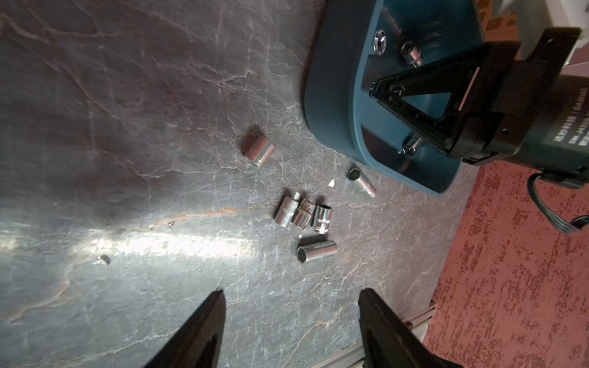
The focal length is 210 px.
(1) I need the actual distance from the spot at x=315, y=157 to the spot at x=174, y=87, not the on-screen one. Report lengths in mm. Answer in JSON.
Solution: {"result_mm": 127}
(2) Tell me how far into the scene the spot at x=464, y=138 sits, measured from the camera. Report lengths in mm. Answer in JSON.
Solution: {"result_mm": 138}
(3) From this vantage point, how far off is the spot at x=409, y=136? Report lengths in mm. Answer in JSON.
Solution: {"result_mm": 300}
(4) how far away is the spot at x=245, y=300 from the camera in this shot
Report lengths in mm. Answer in JSON.
Solution: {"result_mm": 191}
